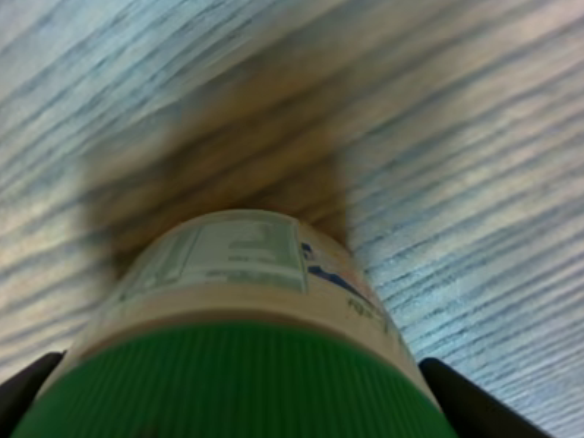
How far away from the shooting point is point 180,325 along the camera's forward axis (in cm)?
6.8

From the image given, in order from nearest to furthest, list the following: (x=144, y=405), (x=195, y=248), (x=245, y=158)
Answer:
(x=144, y=405)
(x=195, y=248)
(x=245, y=158)

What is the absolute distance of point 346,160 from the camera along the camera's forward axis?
0.117m

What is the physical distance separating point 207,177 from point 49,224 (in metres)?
0.043

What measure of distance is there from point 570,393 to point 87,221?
145 mm

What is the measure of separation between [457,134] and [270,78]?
0.047 m

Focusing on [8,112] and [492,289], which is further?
[492,289]

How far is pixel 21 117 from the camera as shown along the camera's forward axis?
0.350 feet

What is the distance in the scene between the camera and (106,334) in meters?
0.072

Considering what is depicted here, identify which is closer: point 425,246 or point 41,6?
point 41,6

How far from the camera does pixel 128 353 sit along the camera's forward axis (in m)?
0.065

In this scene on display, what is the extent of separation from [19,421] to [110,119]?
0.068 metres

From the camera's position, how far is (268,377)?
61 millimetres

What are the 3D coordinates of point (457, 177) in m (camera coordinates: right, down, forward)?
(0.040, -0.010, 0.121)

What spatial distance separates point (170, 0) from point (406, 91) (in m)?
0.057

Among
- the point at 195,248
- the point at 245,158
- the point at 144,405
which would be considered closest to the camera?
the point at 144,405

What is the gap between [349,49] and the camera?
108 millimetres

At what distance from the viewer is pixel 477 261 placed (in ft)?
0.424

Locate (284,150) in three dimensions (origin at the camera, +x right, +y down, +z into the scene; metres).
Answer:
(-0.002, -0.017, 0.115)

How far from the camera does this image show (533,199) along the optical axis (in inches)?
4.90

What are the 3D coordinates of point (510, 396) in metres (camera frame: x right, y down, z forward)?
(0.063, 0.052, 0.146)

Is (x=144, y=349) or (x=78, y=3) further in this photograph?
(x=78, y=3)

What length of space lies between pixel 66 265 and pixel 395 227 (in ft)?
0.285
